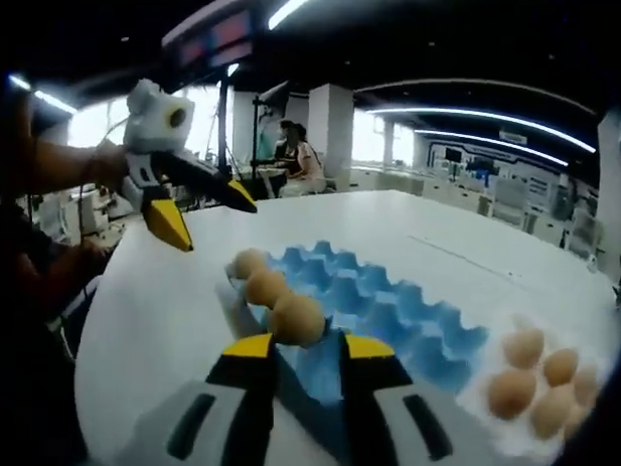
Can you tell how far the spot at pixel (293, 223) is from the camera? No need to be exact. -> The spot at pixel (293, 223) sits about 46 centimetres away.
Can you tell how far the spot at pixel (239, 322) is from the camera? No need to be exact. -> The spot at pixel (239, 322) sits about 18 centimetres away.
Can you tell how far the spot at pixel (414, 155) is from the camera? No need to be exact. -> The spot at pixel (414, 155) sits about 559 centimetres away.
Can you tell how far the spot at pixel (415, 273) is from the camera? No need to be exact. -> The spot at pixel (415, 273) sits about 27 centimetres away.
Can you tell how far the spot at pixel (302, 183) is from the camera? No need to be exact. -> The spot at pixel (302, 183) sits about 220 centimetres away.
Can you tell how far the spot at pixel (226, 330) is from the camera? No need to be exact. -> The spot at pixel (226, 330) sits about 17 centimetres away.
